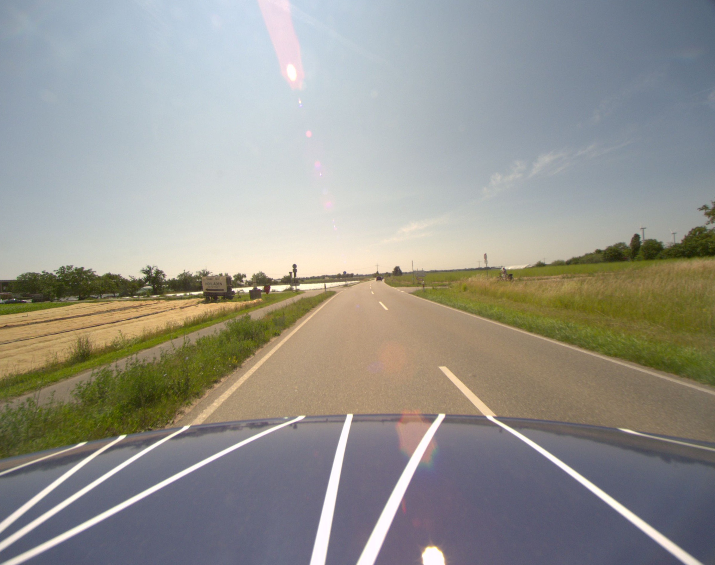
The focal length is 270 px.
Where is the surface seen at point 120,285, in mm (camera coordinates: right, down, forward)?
(-63474, 800, 71204)

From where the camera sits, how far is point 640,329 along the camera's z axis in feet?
25.5

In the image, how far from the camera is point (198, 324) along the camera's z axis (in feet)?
45.0

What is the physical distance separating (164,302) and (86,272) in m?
48.9

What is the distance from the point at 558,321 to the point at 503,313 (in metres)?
1.76

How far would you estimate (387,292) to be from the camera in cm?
2662

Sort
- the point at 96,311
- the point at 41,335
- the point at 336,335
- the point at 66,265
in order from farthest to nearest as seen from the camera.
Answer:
the point at 66,265 → the point at 96,311 → the point at 41,335 → the point at 336,335

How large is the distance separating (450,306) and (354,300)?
713cm

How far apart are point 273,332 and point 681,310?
11.5 meters

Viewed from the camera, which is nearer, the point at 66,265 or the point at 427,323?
the point at 427,323

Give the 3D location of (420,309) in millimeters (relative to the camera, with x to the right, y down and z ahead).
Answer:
(3008, 1271, 13227)

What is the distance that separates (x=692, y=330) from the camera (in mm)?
7033

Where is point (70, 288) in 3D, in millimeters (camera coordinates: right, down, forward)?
(-64412, 1317, 59288)

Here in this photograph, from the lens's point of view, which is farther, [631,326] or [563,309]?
[563,309]

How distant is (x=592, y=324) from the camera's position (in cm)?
875

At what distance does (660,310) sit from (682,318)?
56.0 inches

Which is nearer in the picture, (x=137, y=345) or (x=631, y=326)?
(x=631, y=326)

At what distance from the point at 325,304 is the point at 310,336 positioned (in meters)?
9.23

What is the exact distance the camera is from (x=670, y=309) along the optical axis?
838cm

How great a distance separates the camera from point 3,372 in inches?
338

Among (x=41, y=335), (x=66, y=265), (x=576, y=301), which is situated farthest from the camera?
(x=66, y=265)

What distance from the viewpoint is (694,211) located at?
73.5ft

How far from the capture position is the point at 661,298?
30.8 ft
